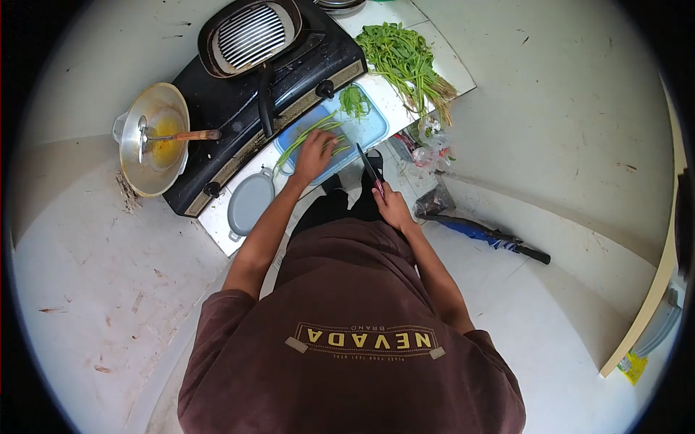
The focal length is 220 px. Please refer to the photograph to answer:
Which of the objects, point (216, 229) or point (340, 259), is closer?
point (340, 259)

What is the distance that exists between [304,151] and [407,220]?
1.023 ft

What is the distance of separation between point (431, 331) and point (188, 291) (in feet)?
1.904

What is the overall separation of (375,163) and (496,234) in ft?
2.793

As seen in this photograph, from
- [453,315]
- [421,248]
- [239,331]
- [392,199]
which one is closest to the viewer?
[239,331]

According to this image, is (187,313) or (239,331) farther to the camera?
(187,313)

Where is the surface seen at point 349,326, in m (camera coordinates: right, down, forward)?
(-0.004, 0.122, 0.248)

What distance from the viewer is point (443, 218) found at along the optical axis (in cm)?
134.0

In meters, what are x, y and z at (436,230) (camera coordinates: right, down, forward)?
(0.567, 0.038, 1.446)

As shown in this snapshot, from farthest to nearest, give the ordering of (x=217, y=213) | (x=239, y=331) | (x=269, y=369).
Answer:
(x=217, y=213) > (x=239, y=331) > (x=269, y=369)

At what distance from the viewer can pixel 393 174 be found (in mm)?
1497

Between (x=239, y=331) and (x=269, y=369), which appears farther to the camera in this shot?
(x=239, y=331)

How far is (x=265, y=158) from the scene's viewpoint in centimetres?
62.5

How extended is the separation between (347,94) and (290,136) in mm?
206

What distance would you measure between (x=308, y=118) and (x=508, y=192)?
862 mm

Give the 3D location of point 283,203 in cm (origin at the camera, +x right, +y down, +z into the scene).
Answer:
(-15.0, -4.7, 46.8)

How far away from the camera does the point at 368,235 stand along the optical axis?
0.488 m

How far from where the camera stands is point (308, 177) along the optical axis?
51.8cm

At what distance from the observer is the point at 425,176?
1.544 meters

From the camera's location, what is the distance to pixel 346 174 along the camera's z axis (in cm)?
146.9

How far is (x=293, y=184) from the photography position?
0.509 metres

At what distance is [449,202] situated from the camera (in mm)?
1601

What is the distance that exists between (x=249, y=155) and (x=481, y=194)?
108.3cm
